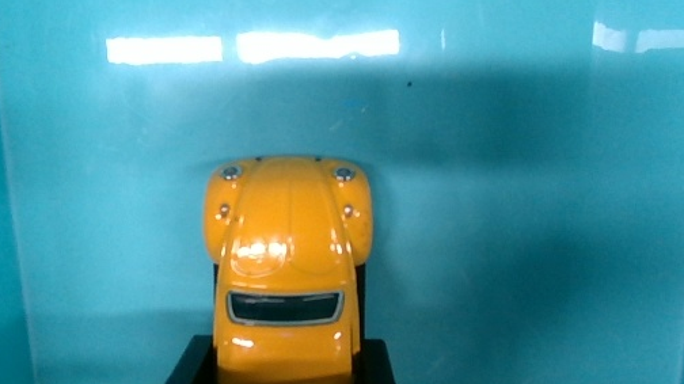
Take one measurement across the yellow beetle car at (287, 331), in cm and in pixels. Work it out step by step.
Physical span ≈ 3.8 cm
Edges: (213, 331), (361, 331)
Apparent span = 361 - 213 = 148 px
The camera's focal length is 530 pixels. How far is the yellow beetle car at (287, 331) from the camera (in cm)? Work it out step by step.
Distance from the camera = focal length · physical span / apparent span = 530 · 3.8 / 148 = 13.6 cm
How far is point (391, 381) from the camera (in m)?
0.132
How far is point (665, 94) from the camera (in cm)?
15.3
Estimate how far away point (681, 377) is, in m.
0.170
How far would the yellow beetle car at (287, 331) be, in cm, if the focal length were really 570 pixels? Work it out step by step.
Distance from the camera = focal length · physical span / apparent span = 570 · 3.8 / 148 = 14.6 cm
